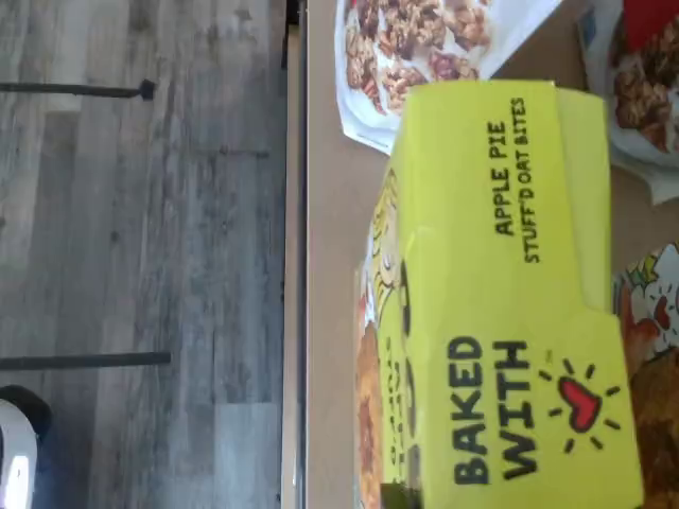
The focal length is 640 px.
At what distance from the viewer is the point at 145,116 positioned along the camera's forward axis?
1088mm

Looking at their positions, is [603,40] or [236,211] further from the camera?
[236,211]

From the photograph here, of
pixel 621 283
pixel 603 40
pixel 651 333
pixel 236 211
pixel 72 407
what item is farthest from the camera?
pixel 236 211

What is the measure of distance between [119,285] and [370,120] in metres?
0.798

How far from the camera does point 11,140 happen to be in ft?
3.448

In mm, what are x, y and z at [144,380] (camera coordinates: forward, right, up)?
(956, -303, -170)

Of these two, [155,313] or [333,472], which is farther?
[155,313]

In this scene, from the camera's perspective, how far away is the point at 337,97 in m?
0.312

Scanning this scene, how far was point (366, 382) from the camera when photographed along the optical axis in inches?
9.18

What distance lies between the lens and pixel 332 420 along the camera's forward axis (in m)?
0.275

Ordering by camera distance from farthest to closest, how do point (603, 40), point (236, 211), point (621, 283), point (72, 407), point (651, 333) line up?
point (236, 211) > point (72, 407) > point (603, 40) > point (621, 283) > point (651, 333)

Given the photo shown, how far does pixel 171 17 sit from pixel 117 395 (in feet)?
2.193

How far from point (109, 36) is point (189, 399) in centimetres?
65.1

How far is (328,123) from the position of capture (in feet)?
1.045

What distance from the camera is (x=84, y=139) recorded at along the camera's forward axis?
106.4 centimetres

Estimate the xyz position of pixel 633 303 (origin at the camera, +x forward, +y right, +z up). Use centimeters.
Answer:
(26.4, 11.7, -1.5)

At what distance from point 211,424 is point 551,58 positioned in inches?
29.79

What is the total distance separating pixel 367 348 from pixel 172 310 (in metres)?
0.814

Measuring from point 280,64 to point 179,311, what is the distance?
478mm

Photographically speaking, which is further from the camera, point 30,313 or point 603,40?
point 30,313

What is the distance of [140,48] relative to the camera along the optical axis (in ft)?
3.703

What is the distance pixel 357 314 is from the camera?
0.268 meters

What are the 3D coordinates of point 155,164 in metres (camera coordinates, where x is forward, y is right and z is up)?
(1.063, -0.320, 0.167)
